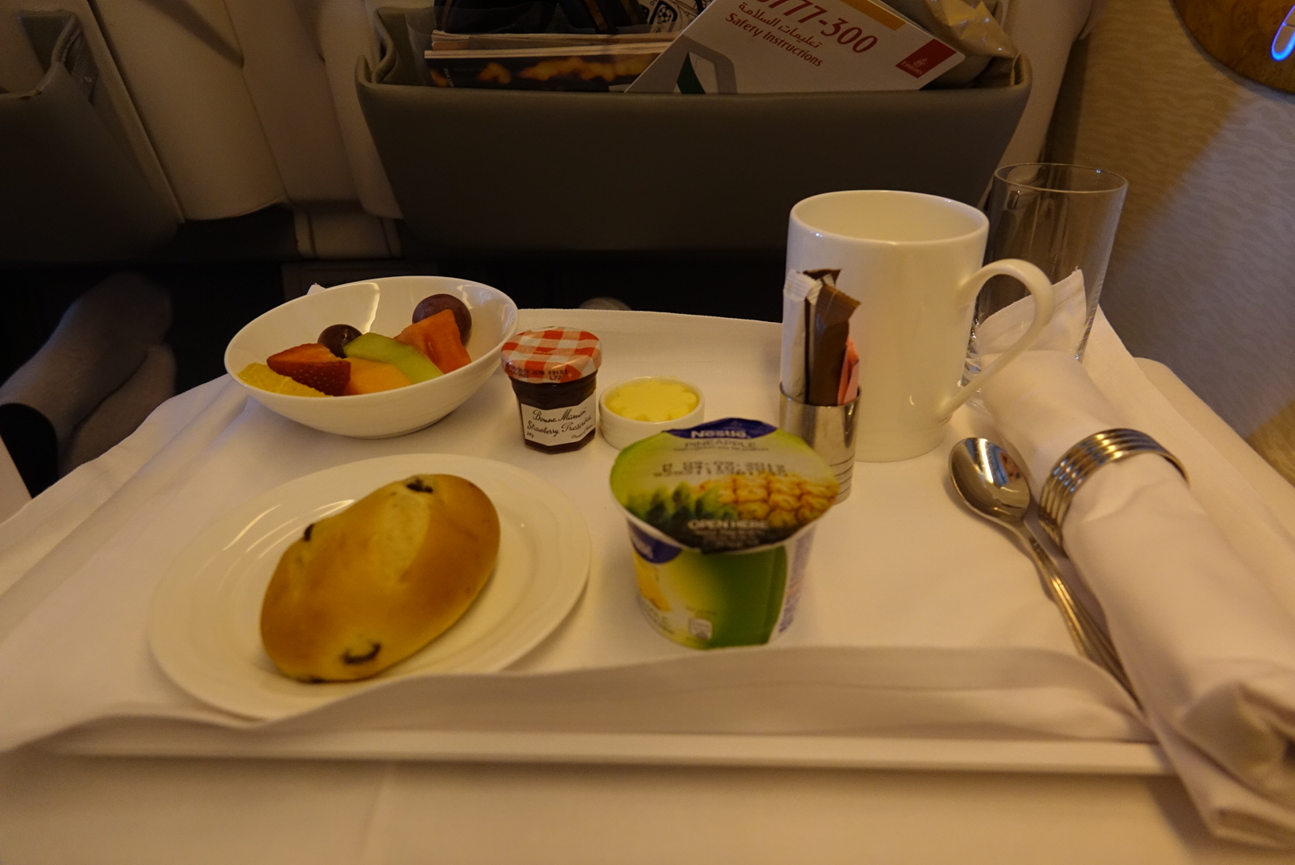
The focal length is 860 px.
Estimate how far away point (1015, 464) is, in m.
0.325
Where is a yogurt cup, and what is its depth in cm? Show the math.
Position in the image: (720, 527)
Endpoints: (710, 646), (731, 419)
Apparent span = √((731 - 710)² + (646 - 419)²) = 228 px
True span ≈ 6.7 cm
Distance = focal length × true span / apparent span = 860 × 6.7 / 228 = 25.3 cm
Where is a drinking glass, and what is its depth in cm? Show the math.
Position in the image: (1051, 243)
Endpoints: (966, 381), (1078, 166)
Apparent span = √((1078 - 966)² + (381 - 166)²) = 242 px
True span ≈ 10.8 cm
Distance = focal length × true span / apparent span = 860 × 10.8 / 242 = 38.4 cm
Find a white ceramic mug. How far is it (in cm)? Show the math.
Position in the image: (907, 306)
Endpoints: (878, 189), (941, 440)
Apparent span = √((941 - 878)² + (440 - 189)²) = 259 px
True span ≈ 9.8 cm
Distance = focal length × true span / apparent span = 860 × 9.8 / 259 = 32.5 cm
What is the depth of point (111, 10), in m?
0.557
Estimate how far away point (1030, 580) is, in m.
0.289
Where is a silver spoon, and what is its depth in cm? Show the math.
Position in the image: (1009, 512)
Endpoints: (962, 439), (1131, 693)
Apparent span = √((1131 - 962)² + (693 - 439)²) = 305 px
True span ≈ 11.1 cm
Distance = focal length × true span / apparent span = 860 × 11.1 / 305 = 31.3 cm
